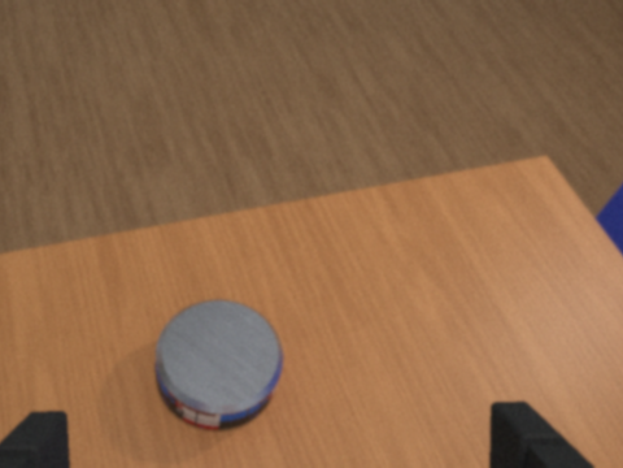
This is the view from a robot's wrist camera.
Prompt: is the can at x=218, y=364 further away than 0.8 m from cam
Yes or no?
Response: no

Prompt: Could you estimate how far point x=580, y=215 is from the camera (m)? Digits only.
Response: 0.65

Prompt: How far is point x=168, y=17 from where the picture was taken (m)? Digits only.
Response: 2.12

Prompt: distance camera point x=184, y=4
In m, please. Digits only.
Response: 2.17

